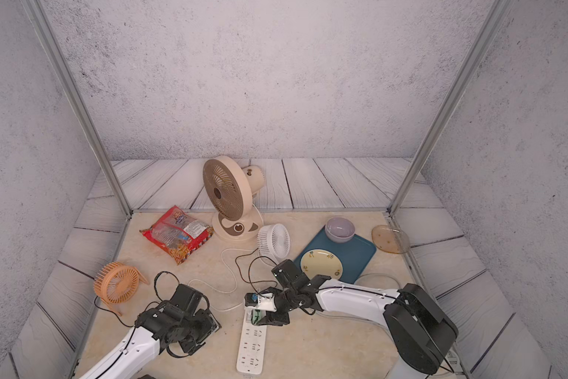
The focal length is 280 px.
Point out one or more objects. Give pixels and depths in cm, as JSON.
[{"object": "red snack bag", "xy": [179, 233], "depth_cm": 107.7}, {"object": "amber glass dish", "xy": [387, 238], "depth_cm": 113.8}, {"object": "teal plastic tray", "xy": [356, 253], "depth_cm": 107.6}, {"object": "lilac ceramic bowl", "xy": [338, 229], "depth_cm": 111.8}, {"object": "small orange fan", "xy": [115, 282], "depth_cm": 89.0}, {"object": "beige desk fan", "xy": [230, 189], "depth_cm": 93.3}]
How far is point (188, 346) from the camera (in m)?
0.720
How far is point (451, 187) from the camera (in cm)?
92.7
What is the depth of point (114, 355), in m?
0.496
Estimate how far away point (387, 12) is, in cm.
74.0
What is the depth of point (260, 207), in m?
1.266
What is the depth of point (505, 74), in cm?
72.8
